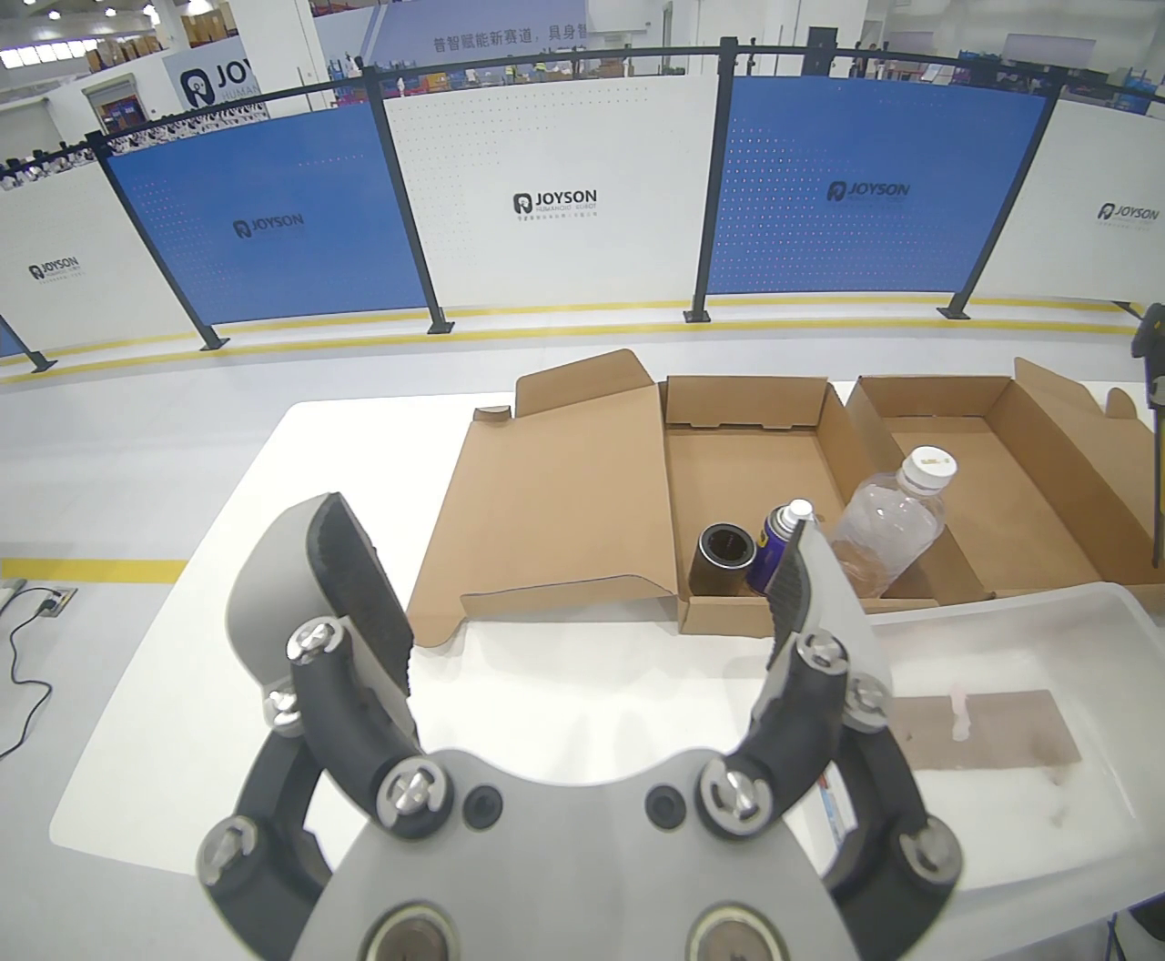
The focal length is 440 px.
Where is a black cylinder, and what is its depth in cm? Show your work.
Location: (725, 549)
Edge pixels: (695, 554), (747, 569)
Apparent span = sqrt((747 - 695)^2 + (569 - 554)^2) = 54 px
Actual span ≈ 4.5 cm
Distance from the camera = focal length * actual span / apparent span = 440 * 4.5 / 54 = 36.7 cm
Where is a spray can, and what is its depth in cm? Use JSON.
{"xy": [774, 521], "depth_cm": 37.1}
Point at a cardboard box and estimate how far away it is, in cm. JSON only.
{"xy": [1049, 495], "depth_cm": 47.7}
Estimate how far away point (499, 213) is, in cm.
213.3
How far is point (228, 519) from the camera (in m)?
0.542
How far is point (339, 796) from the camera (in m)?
0.340
